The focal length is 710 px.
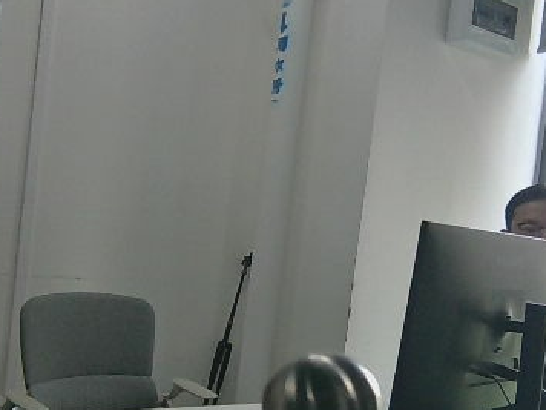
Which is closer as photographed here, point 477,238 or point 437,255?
point 437,255

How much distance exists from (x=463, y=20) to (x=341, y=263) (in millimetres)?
989

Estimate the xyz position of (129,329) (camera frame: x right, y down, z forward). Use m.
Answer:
(-0.449, 0.389, 2.211)

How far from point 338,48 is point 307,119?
27.7cm

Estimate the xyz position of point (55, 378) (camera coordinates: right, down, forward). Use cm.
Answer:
(-63.4, 50.6, 205.3)

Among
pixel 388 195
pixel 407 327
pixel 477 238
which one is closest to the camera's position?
pixel 407 327

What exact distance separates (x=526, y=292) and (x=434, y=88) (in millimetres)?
1453

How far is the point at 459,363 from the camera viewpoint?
1.18 m

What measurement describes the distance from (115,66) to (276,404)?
2706 mm

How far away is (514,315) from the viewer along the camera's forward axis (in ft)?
4.23

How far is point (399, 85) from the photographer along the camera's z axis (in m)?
2.54

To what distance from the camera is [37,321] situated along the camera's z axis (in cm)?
202.6

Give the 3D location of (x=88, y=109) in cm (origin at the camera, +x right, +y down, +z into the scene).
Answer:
(-67.6, -34.7, 264.5)

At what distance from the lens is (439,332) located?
44.15 inches

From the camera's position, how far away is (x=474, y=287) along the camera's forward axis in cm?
118.2

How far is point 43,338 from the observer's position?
2.04 metres

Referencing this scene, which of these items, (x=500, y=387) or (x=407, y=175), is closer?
(x=500, y=387)

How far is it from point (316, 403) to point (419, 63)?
2589 mm

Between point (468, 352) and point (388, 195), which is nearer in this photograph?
point (468, 352)

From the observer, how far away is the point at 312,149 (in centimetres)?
267.9

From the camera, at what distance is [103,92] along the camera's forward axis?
8.779ft

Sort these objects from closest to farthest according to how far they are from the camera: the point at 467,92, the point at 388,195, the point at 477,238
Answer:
1. the point at 477,238
2. the point at 388,195
3. the point at 467,92

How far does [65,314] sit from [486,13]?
1856 mm
